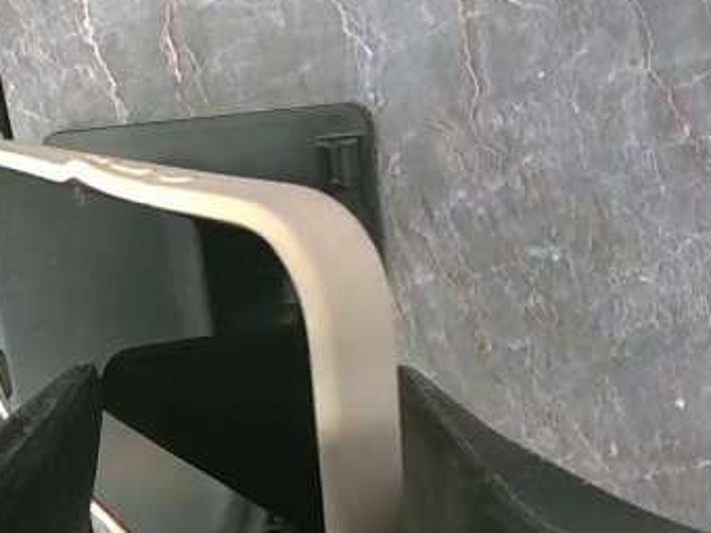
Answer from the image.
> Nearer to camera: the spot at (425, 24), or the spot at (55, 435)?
the spot at (55, 435)
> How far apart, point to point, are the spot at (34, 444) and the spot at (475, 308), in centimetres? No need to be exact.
approximately 20 centimeters
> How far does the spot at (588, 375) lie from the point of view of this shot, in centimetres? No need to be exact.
approximately 28 centimeters
